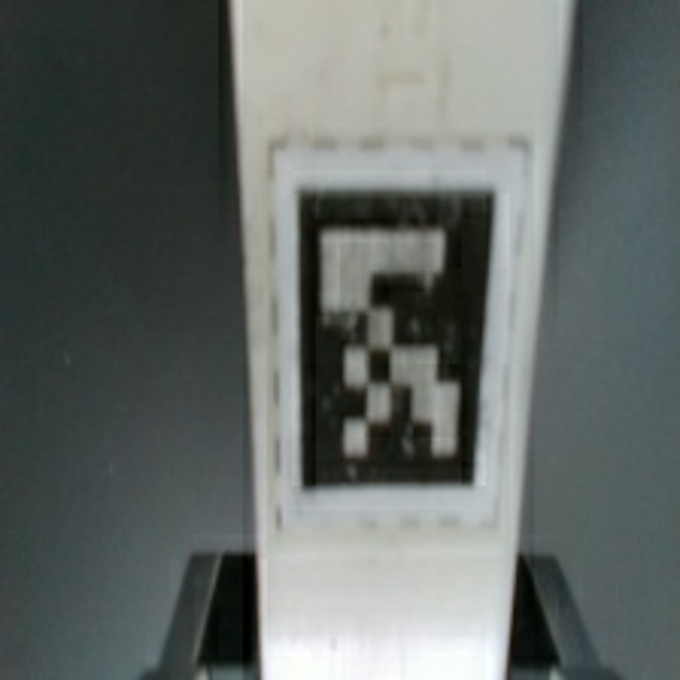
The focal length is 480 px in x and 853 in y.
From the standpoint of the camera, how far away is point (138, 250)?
111mm

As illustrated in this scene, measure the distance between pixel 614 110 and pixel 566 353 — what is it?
3.4 centimetres

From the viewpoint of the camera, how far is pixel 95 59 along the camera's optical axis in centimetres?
10.2

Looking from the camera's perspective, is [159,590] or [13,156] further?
[159,590]

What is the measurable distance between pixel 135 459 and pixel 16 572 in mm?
39

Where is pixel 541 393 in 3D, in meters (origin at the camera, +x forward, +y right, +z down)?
(0.122, 0.050, 0.008)

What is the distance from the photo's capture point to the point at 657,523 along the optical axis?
132 mm

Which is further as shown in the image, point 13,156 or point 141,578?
point 141,578

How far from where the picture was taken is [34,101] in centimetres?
10.3

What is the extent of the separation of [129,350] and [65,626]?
0.172 ft

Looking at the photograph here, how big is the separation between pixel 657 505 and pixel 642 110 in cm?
6.2

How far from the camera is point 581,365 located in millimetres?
121

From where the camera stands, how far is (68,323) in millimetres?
114

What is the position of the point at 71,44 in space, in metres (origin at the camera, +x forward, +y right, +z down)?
(0.101, -0.057, -0.034)

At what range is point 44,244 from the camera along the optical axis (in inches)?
4.31

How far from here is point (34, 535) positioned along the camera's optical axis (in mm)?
126

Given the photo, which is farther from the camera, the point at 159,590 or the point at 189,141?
the point at 159,590

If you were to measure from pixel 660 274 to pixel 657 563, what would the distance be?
50 millimetres

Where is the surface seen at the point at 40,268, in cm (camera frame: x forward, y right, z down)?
(11.1, -7.0, -0.9)

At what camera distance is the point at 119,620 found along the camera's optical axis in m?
0.132

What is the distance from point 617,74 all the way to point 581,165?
0.013 meters
